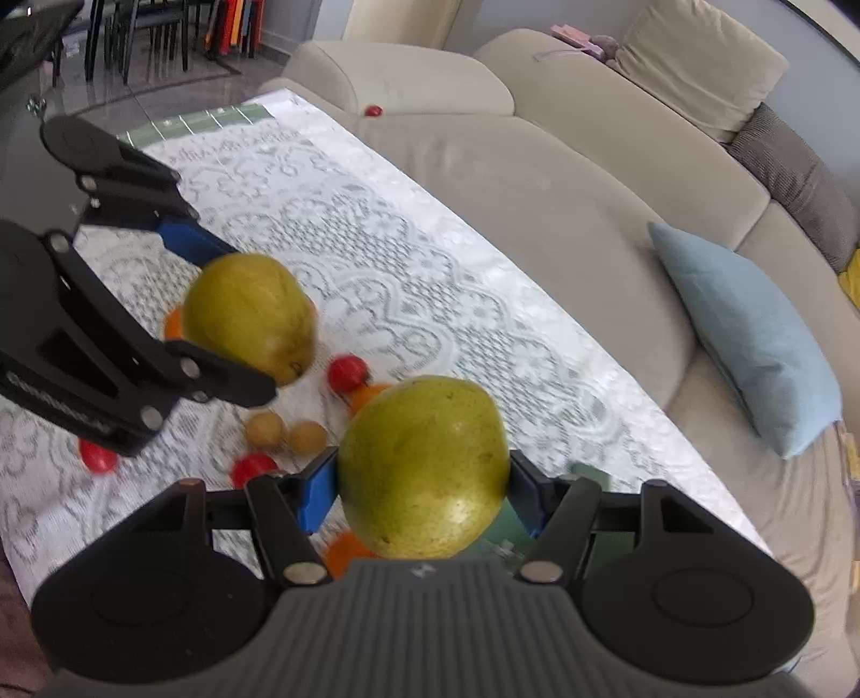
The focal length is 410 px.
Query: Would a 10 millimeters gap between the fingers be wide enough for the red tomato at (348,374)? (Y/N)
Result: N
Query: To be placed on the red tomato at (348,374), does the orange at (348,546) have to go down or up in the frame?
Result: up
